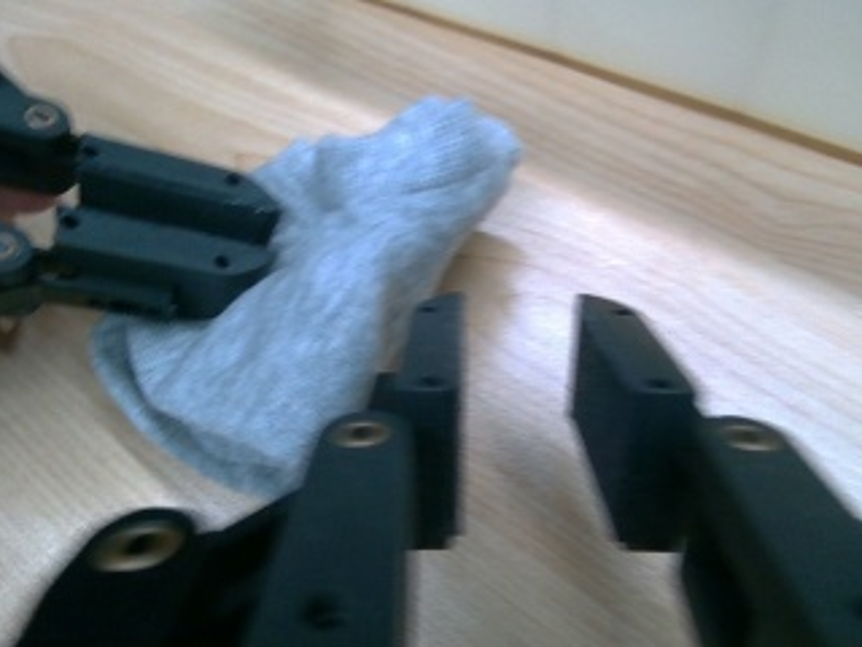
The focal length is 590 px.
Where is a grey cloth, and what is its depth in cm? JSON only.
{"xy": [230, 384], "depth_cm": 11.1}
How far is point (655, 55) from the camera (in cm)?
15.9
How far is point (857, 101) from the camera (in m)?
0.14
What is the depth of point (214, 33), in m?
0.21
